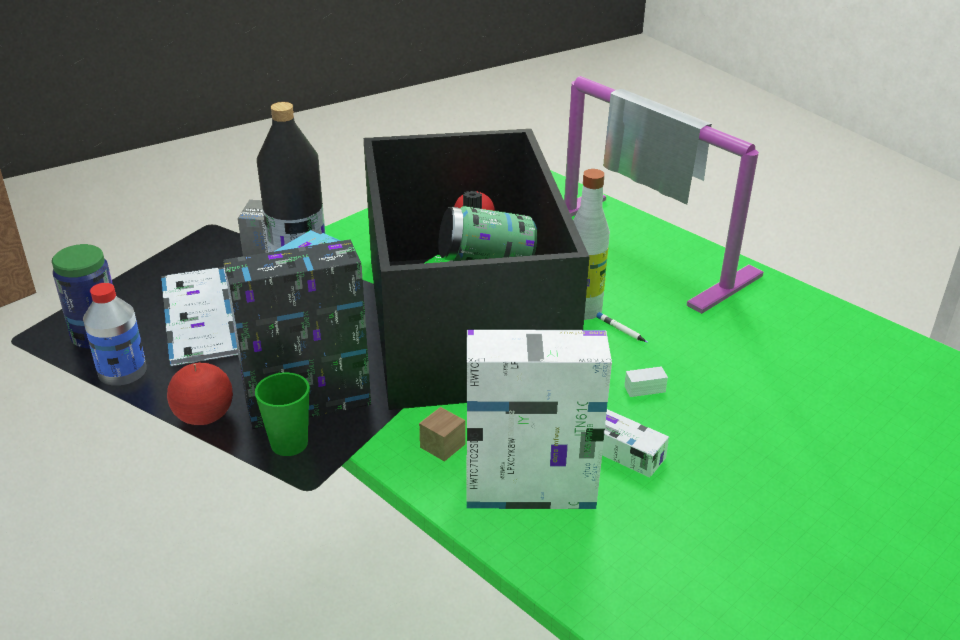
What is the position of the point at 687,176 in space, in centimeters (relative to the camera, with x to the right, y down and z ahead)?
(31.6, -21.9, 154.7)

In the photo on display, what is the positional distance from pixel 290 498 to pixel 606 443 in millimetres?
1381

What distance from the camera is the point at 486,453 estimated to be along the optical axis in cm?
116.2

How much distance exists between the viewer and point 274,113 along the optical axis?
4.598 feet

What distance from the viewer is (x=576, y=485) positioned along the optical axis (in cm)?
119.2

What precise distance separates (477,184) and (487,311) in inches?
14.60

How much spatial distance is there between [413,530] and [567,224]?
1263mm

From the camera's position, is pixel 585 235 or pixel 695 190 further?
pixel 695 190

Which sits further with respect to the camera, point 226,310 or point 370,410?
point 226,310

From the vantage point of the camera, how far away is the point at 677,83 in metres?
4.639

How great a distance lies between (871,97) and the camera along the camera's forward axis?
161.51 inches

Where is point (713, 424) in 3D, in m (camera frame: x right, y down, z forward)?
(0.309, 0.138, 1.343)

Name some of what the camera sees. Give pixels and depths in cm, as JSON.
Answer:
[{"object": "box", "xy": [302, 323], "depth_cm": 125.9}, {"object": "bottle", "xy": [114, 337], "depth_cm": 135.3}]

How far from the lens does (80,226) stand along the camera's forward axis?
3.537m

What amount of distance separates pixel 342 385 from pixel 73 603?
124.7 cm

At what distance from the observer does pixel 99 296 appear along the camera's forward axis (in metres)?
1.333

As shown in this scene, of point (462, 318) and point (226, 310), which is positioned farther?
point (226, 310)

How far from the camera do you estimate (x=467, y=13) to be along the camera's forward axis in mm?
4553
